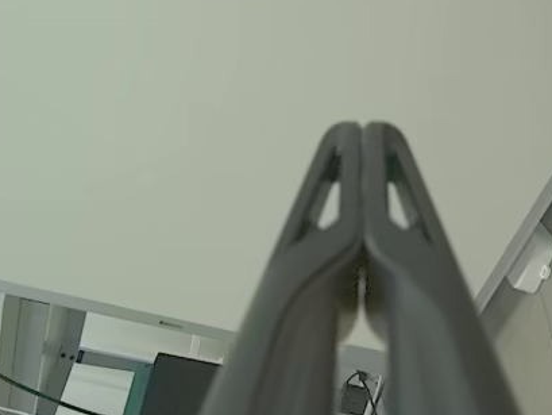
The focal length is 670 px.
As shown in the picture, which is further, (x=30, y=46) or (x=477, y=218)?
(x=477, y=218)

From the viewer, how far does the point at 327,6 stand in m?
0.712

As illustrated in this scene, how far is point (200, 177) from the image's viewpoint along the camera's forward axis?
2.860 feet

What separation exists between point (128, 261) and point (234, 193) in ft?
0.628

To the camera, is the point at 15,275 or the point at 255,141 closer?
the point at 255,141

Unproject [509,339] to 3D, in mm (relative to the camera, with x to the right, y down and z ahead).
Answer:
(361, 206, 1022)

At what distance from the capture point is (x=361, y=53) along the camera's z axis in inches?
29.39

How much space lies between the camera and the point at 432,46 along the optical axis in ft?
2.413

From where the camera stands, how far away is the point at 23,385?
117.9 cm

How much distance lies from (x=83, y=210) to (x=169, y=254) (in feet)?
0.427

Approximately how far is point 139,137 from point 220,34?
17.6 centimetres

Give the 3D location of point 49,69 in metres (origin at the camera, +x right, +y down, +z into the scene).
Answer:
(-0.259, -0.160, 0.782)

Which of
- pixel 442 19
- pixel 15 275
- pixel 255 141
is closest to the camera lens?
pixel 442 19

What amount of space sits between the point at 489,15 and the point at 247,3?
0.898 ft

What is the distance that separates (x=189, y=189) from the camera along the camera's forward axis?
2.909 feet

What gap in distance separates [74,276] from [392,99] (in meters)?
0.517

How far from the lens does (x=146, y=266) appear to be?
0.975 meters

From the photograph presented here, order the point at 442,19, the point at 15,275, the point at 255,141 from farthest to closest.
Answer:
the point at 15,275
the point at 255,141
the point at 442,19

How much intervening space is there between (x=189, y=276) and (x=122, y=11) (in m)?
0.404

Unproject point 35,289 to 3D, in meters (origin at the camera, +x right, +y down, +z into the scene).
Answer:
(-0.336, 0.112, 1.011)

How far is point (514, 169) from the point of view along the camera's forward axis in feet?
2.759

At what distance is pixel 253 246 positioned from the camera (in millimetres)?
939
